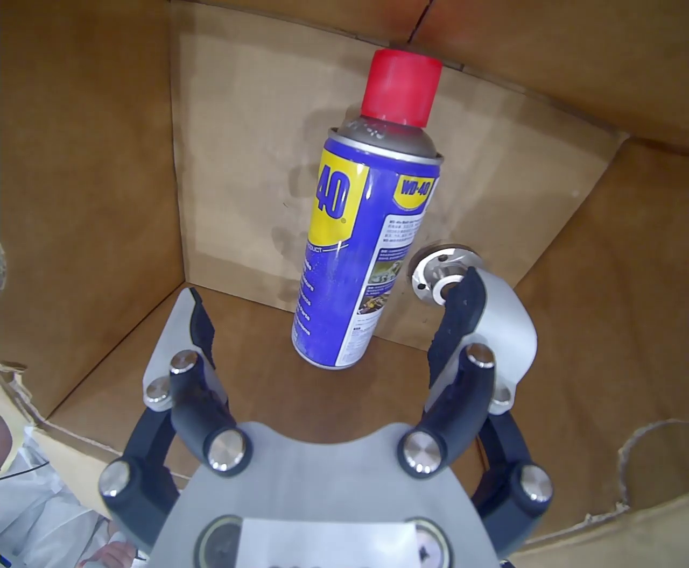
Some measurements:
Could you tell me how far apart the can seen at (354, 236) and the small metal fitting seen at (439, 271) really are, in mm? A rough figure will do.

93 millimetres

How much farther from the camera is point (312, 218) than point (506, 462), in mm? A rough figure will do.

80 millimetres

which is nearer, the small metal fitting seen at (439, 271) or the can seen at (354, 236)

the can

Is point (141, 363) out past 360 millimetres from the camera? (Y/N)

N

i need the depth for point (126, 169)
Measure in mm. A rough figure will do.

150 millimetres

